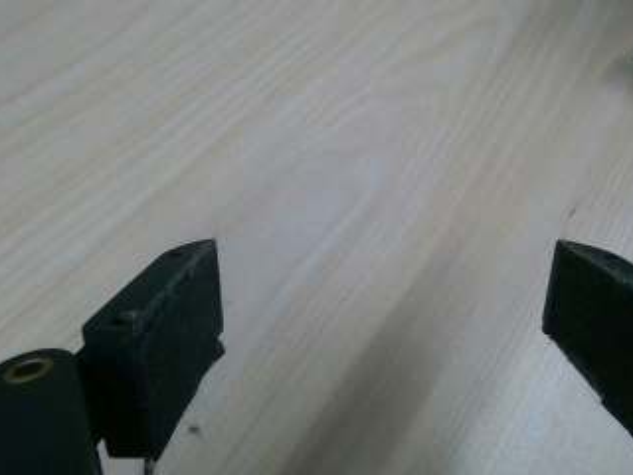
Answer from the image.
1. Distance from the point at (544, 190) to the point at (359, 408) in cm?
approximately 10.9 cm
2. Is the point at (161, 196) nearer than 30 cm to the camera or not? Answer yes or no.
yes
3. Which is closest to the camera between the point at (111, 163) and the point at (54, 345)?
the point at (54, 345)
4. From this vantage point, how far off is the point at (109, 408) in cm?
approximately 6.9 cm
5. From the camera, how far is the point at (359, 408) in cm?
approximately 12.8 cm
6. Calculate the distance from the point at (544, 456) to the point at (161, 196). Measure in cm.
approximately 15.3 cm
